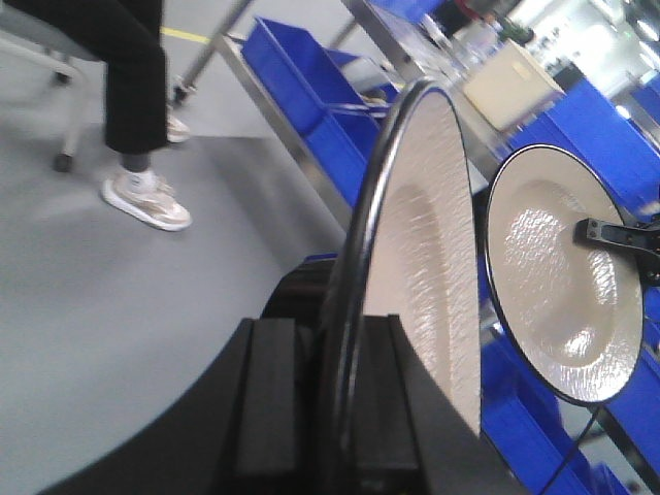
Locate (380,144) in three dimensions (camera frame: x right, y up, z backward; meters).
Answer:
(0.014, 0.019, -0.115)

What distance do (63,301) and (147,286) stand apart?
248 mm

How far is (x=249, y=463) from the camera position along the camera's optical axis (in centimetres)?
7.4

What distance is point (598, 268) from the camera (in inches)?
18.90

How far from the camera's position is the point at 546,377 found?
0.386 m

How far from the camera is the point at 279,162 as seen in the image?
95.69 inches

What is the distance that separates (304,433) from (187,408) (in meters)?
0.019

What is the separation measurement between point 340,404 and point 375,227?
36 mm

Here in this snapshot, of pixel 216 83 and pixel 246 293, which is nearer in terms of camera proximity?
pixel 246 293

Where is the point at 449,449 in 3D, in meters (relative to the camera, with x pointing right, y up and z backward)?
(0.019, -0.033, -0.076)

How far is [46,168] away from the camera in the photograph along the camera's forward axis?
1.511m

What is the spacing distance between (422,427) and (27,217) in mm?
1517

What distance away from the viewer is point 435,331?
23.9cm

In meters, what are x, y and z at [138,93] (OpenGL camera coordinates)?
(-0.492, 0.366, -1.400)

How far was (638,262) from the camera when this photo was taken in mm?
481

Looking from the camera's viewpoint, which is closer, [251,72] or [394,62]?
[394,62]

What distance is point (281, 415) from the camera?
8.2cm

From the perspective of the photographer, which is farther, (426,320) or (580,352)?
(580,352)

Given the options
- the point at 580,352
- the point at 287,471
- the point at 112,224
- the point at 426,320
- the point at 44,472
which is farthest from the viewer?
the point at 112,224

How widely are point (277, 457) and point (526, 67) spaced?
6.248 feet

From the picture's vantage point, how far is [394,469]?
7.2cm

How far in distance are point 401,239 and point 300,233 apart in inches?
77.26

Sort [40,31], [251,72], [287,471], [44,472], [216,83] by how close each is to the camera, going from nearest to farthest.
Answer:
[287,471] → [44,472] → [40,31] → [251,72] → [216,83]
